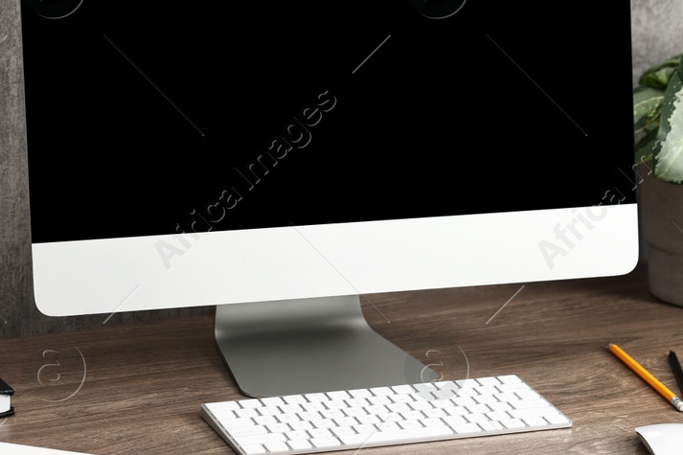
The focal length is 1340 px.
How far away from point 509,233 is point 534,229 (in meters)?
0.03

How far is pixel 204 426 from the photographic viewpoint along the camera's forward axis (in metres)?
1.15

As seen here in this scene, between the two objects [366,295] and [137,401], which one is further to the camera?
[366,295]

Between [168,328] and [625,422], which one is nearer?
[625,422]

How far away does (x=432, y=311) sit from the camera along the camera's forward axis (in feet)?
4.86

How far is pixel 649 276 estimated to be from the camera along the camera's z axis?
1.54 meters

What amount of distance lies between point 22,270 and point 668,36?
85cm

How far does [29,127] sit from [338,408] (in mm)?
361

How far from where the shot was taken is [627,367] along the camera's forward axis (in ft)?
4.29

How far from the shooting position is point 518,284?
1.56m

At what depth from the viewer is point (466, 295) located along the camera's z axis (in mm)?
1537

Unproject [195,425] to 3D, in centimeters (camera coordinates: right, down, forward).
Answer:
(-13, 17, 115)

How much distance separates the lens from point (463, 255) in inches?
49.7

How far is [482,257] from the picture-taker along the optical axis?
127 cm

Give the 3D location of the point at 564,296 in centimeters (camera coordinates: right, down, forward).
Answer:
(25, 8, 153)

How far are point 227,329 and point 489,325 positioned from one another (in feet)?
0.96

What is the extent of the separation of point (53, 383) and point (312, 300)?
28cm

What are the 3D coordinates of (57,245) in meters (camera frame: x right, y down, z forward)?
(-0.25, 0.02, 1.15)

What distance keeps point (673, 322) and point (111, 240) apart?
0.63 metres

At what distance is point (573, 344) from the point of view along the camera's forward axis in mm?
1375
